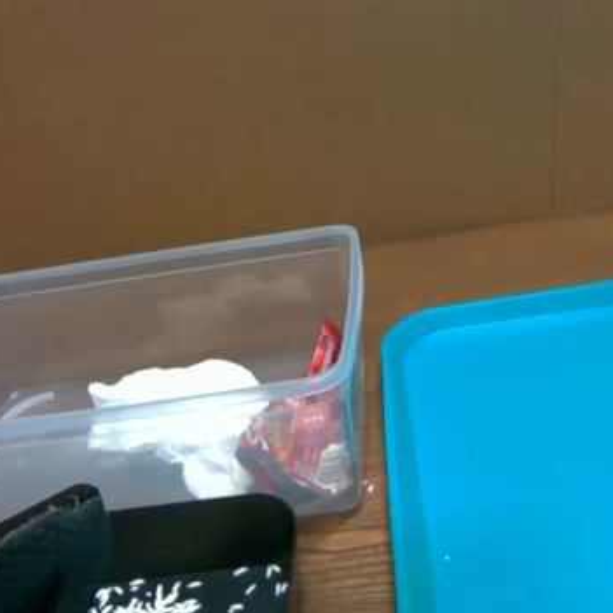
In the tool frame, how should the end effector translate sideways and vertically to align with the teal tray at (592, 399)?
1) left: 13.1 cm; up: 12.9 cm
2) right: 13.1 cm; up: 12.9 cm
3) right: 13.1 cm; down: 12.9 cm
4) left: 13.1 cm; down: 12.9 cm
3
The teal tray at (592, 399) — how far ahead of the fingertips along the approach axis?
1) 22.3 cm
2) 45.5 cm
1
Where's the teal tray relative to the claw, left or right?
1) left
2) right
2
